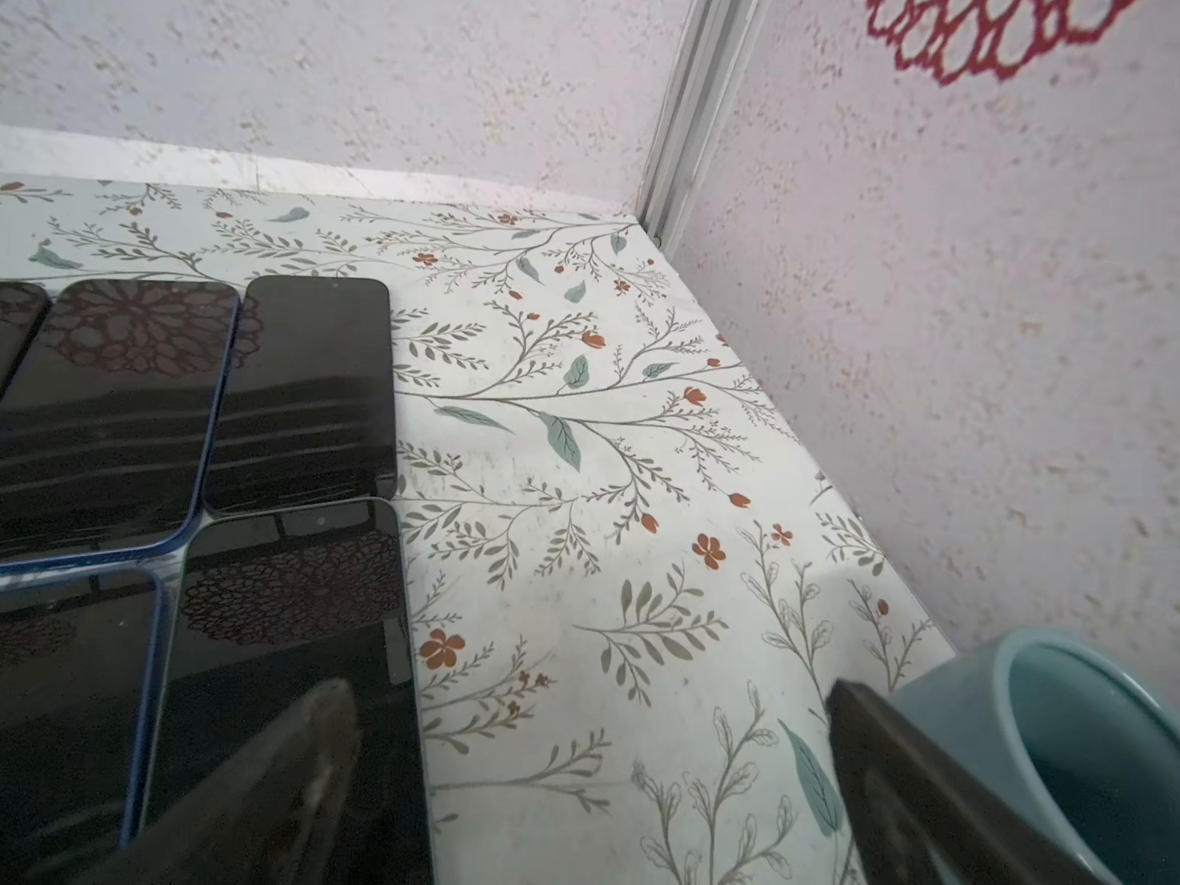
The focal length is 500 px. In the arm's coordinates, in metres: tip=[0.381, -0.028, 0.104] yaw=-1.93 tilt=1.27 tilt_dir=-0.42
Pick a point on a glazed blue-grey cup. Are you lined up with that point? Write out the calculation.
Glazed blue-grey cup: pixel (1088, 757)
Spot straight below the gripper: (533, 823)
Offset right in the picture: about 0.189 m
Offset up in the picture: about 0.019 m
Picture right, in the arm's axes = (cos(yaw), sin(yaw)) = (cos(-1.93), sin(-1.93)) = (-0.352, -0.936)
Picture up, in the arm's axes = (-sin(yaw), cos(yaw)) = (0.936, -0.352)
Move = offset right * picture right + offset up * picture up = 0.189 * (-0.352, -0.936) + 0.019 * (0.936, -0.352) = (-0.049, -0.184) m
Target = tip + move = (0.381, -0.028) + (-0.049, -0.184) = (0.332, -0.212) m
Distance to move = sqrt((-0.049)^2 + (-0.184)^2) = 0.190 m
Lined up (within 0.02 m)? 0.190 >= 0.02, so no
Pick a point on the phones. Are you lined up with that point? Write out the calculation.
Phones: pixel (94, 426)
Spot straight below the gripper: (533, 823)
Offset right in the picture: about -0.194 m
Offset up in the picture: about 0.112 m
Picture right, in the arm's axes = (cos(yaw), sin(yaw)) = (cos(-1.93), sin(-1.93)) = (-0.352, -0.936)
Picture up, in the arm's axes = (-sin(yaw), cos(yaw)) = (0.936, -0.352)
Move = offset right * picture right + offset up * picture up = -0.194 * (-0.352, -0.936) + 0.112 * (0.936, -0.352) = (0.173, 0.142) m
Target = tip + move = (0.381, -0.028) + (0.173, 0.142) = (0.554, 0.114) m
Distance to move = sqrt(0.173^2 + 0.142^2) = 0.224 m
Lined up (within 0.02 m)? 0.224 >= 0.02, so no
